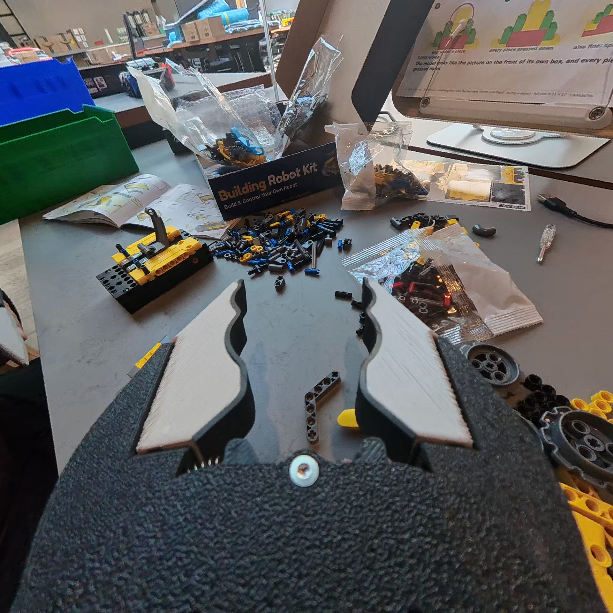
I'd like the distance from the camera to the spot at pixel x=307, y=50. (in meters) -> 0.518 m
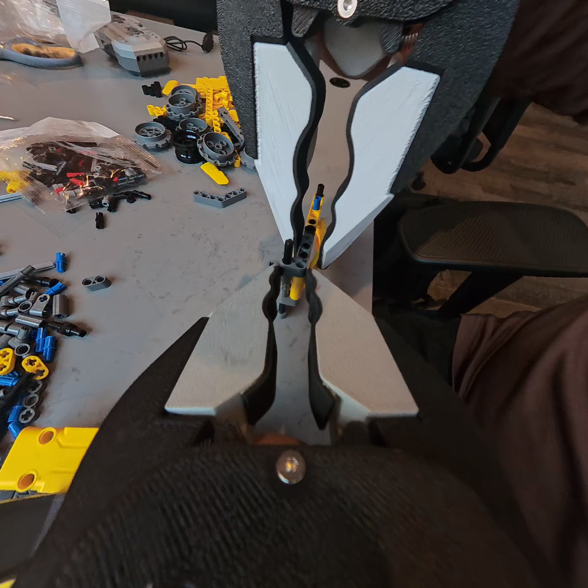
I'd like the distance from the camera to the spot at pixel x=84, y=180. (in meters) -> 0.225 m
